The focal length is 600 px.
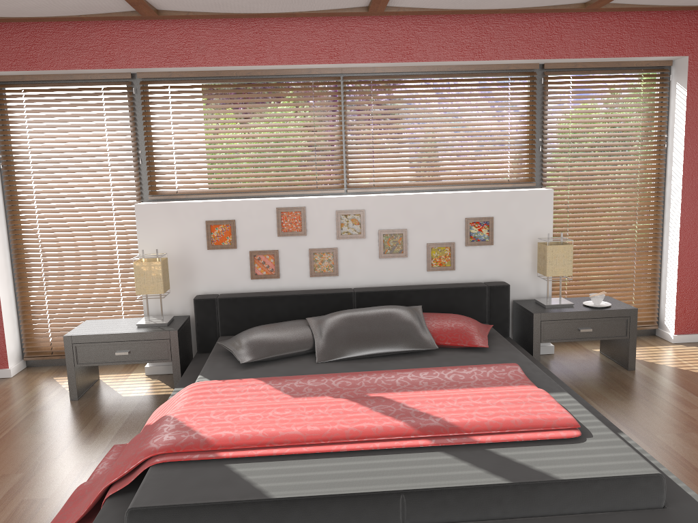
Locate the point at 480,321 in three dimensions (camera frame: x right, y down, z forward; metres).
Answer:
(0.91, 0.41, 4.17)

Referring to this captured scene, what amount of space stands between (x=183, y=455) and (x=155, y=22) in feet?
9.70

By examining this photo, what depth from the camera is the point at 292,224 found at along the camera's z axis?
417cm

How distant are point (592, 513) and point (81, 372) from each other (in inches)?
123

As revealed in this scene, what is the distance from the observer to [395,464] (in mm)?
2226

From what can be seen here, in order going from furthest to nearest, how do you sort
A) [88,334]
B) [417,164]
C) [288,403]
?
[417,164] → [88,334] → [288,403]

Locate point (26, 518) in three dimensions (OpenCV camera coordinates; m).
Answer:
(-1.34, 1.07, 2.51)

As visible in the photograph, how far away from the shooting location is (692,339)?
459 centimetres

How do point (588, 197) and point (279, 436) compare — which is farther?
point (588, 197)

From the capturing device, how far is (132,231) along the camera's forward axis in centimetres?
439

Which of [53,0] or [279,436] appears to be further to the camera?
[53,0]

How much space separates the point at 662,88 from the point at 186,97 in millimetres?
3485

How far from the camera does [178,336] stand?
12.5 feet

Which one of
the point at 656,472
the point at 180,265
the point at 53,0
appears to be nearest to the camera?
the point at 656,472

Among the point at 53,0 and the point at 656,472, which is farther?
the point at 53,0

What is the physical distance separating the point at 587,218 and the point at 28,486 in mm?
3999

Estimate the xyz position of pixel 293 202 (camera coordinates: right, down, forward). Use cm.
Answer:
(-38, -41, 415)

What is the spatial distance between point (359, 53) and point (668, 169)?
8.19ft

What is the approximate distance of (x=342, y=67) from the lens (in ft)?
14.0

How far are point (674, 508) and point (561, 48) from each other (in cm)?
317

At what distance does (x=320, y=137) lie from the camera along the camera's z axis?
4.38 m

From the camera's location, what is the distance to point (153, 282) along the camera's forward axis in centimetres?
387

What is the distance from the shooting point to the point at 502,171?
4498 mm
